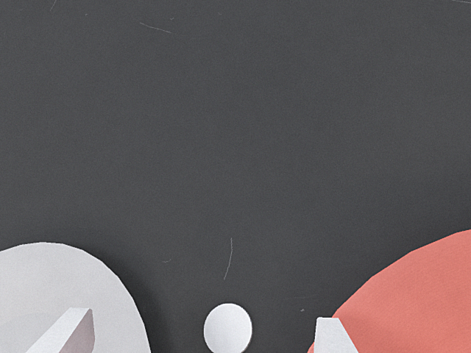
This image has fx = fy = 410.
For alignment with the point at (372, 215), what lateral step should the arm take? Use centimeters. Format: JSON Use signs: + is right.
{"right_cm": 6.5}
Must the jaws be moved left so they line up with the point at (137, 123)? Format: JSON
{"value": true}
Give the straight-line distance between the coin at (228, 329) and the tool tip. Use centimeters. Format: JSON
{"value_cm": 4.8}
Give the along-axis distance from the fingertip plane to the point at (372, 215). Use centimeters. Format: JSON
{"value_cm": 5.7}
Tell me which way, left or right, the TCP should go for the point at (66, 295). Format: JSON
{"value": "left"}
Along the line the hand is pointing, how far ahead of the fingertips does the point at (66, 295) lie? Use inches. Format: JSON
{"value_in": 2.2}
